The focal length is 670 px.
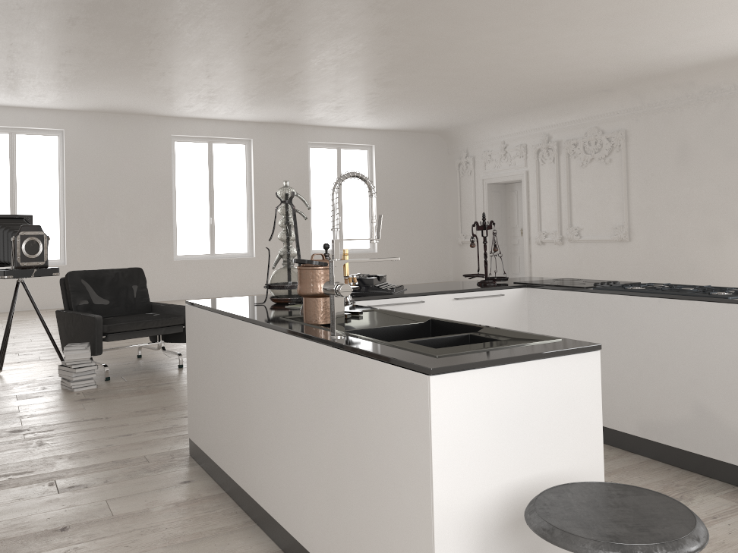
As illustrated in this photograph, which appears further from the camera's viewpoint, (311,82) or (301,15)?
(311,82)

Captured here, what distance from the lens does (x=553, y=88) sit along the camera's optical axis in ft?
39.2

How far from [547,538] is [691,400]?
7.46 feet

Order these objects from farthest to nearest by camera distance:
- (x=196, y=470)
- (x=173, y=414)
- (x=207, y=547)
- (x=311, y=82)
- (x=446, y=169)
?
(x=446, y=169)
(x=311, y=82)
(x=173, y=414)
(x=196, y=470)
(x=207, y=547)

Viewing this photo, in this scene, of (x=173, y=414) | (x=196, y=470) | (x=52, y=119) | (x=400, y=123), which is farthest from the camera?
(x=400, y=123)

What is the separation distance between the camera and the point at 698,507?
10.0 feet

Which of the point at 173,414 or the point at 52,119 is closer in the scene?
the point at 173,414

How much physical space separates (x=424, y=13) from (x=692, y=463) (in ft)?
19.2

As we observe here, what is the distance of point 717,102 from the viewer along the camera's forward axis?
1091 cm

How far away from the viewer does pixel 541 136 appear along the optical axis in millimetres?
14322

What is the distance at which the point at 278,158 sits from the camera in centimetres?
1496

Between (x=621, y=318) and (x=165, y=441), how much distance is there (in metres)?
2.81

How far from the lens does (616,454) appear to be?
3.79m

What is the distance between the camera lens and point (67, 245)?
508 inches

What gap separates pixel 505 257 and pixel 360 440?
14731 mm

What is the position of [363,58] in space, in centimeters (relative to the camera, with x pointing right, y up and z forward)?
(-8, 317, 957)

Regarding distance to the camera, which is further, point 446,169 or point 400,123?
point 446,169

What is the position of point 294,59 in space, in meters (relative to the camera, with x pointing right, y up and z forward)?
(-1.08, 3.14, 9.50)

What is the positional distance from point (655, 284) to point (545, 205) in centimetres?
1072

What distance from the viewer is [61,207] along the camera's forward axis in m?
12.9

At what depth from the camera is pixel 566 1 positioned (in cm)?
738

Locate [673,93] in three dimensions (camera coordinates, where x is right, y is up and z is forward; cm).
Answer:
(530, 319, 1154)

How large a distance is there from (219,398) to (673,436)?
91.6 inches
